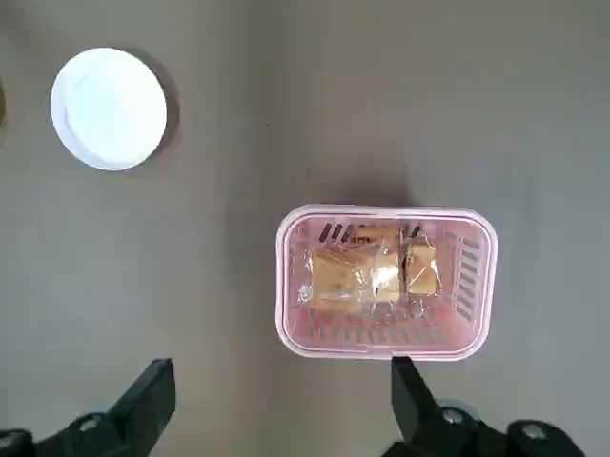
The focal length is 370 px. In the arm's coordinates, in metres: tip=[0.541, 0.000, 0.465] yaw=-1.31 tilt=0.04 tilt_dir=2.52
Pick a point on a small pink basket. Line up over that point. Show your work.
Small pink basket: pixel (454, 330)
Going straight down, the gripper lands at: (310, 227)
Gap right in the picture ≈ 0.194 m
Gap up in the picture ≈ -0.130 m
Picture right, in the arm's axes = (cos(yaw), sin(yaw)) = (cos(-1.31), sin(-1.31)) = (0.258, -0.966)
Picture up, in the arm's axes = (-sin(yaw), cos(yaw)) = (0.966, 0.258)
Move = gap right · picture right + gap up · picture up = 0.194 · (0.258, -0.966) + (-0.130) · (0.966, 0.258) = (-0.076, -0.221) m
Goal = tip + move = (0.541, 0.000) + (-0.076, -0.221) = (0.465, -0.221) m
Length of the move = √((-0.076)² + (-0.221)²) = 0.234 m
Lined up before moving (within 0.02 m)? 0.234 ≥ 0.02, so no
